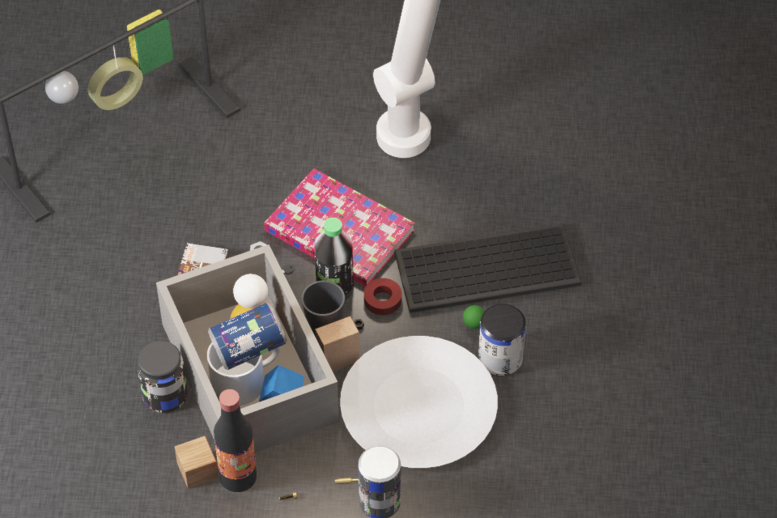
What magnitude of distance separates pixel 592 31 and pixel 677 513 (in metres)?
1.049

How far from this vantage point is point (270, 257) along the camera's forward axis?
11.513 ft

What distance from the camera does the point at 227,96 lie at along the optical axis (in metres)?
3.867

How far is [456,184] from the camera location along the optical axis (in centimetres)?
375.8

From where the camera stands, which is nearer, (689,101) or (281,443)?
(281,443)

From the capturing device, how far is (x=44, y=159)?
379.3 centimetres

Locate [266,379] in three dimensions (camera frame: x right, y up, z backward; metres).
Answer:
(-0.200, -0.197, -3.458)

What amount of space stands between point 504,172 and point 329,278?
0.426m

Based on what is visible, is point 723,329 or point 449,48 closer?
point 723,329

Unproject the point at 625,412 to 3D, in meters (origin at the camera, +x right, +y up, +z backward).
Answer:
(0.390, -0.252, -3.467)

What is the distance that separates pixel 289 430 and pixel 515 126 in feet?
2.552

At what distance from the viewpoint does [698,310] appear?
3590 mm

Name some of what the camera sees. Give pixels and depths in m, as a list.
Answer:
- keyboard (486,268): 3.624 m
- cup (322,303): 3.529 m

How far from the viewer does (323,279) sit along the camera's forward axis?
355.7cm

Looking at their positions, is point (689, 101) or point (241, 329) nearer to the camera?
point (241, 329)

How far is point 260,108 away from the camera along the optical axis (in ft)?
12.681

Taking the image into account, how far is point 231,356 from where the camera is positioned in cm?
337.2

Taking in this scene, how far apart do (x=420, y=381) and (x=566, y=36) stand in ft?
2.727
